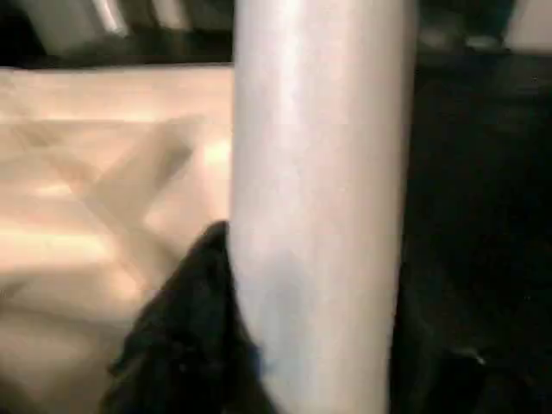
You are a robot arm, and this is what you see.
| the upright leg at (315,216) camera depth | 7.3 centimetres |
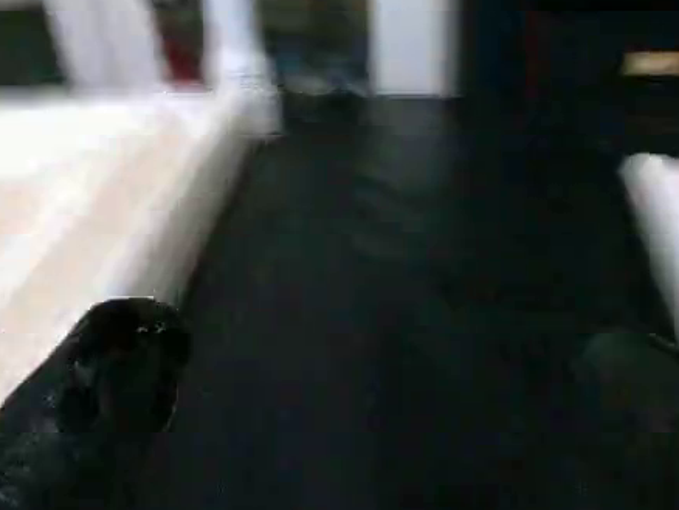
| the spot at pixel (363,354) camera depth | 27.4 centimetres |
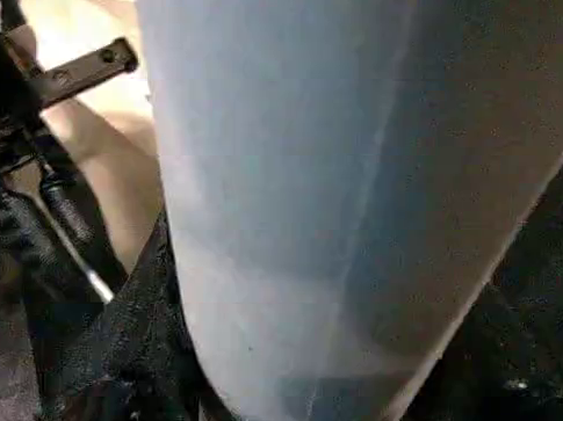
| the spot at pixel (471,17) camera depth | 3.5 centimetres |
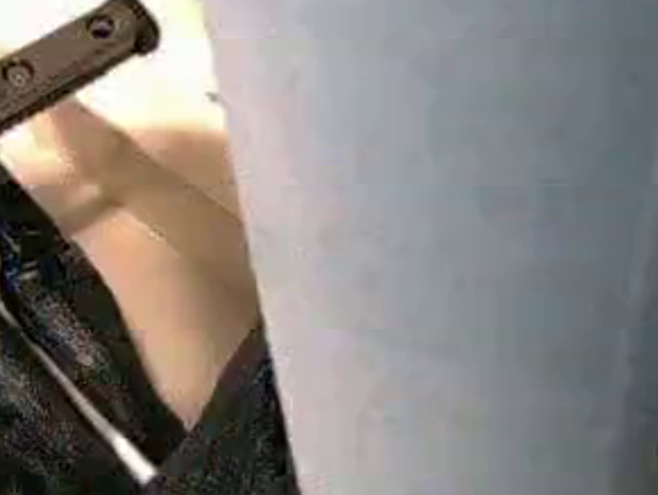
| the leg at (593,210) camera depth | 4.2 centimetres |
